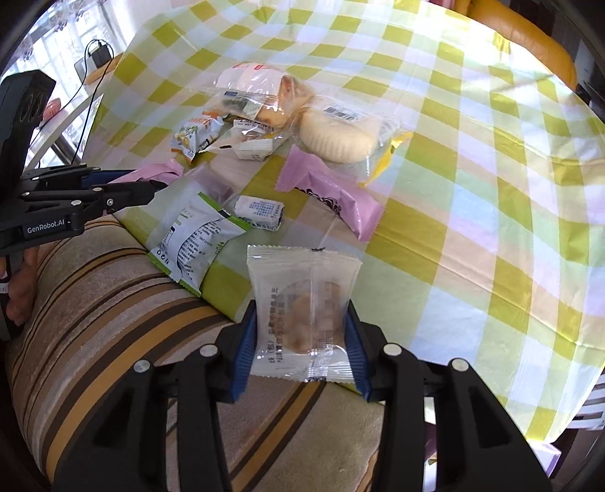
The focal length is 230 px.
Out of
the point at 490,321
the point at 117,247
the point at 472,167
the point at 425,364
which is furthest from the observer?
the point at 472,167

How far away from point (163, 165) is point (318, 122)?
13.1 cm

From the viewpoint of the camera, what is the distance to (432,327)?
0.14 metres

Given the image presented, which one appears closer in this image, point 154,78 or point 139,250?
point 139,250

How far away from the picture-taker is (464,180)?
18.6cm

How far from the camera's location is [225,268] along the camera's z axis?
16.4 cm

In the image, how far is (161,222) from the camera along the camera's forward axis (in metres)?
0.19

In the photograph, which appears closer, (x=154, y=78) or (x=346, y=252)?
(x=346, y=252)

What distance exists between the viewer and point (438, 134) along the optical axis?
0.22 m

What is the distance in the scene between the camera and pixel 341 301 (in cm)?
10.8

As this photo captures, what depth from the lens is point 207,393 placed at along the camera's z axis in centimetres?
5.6

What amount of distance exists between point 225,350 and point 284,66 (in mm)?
426

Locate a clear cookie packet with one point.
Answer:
(303,307)

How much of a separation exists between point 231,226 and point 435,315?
0.510 feet

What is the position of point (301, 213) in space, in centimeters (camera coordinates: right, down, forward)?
(0.0, -2.8, 17.9)

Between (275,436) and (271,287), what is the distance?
0.08 metres

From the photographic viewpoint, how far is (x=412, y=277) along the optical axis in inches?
5.96

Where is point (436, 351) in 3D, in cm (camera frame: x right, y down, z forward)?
(9.1, 6.9, 12.7)
